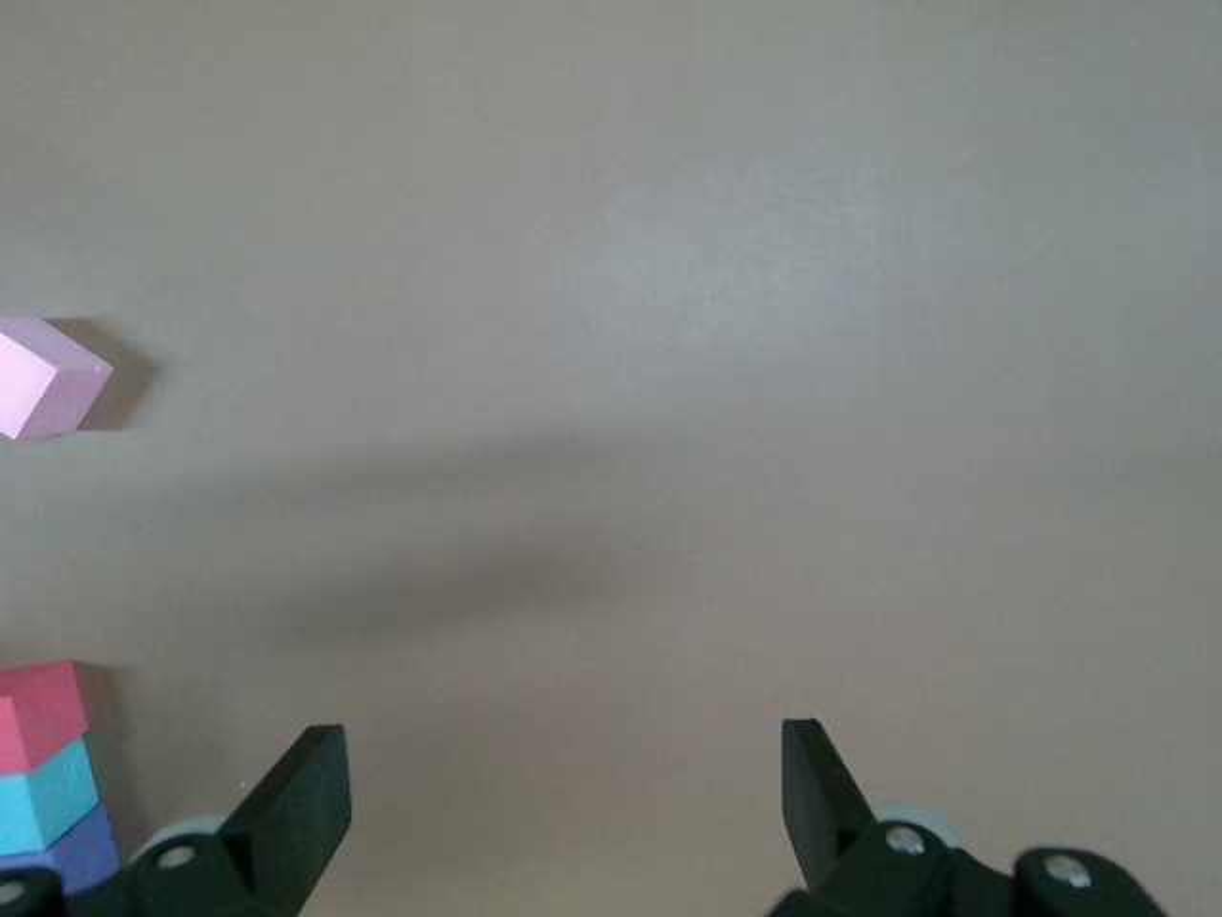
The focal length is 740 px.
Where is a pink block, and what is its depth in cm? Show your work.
Pixel: (52, 381)
Endpoints: (56, 329), (56, 434)
Span in pixels = 434 - 329 = 105 px
Actual span: about 7.6 cm
Depth = focal length * actual span / span in pixels = 740 * 7.6 / 105 = 53.6 cm
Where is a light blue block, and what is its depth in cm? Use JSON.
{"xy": [44, 801], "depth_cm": 54.5}
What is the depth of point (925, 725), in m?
0.592
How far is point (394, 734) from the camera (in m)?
0.591
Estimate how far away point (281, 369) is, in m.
0.550
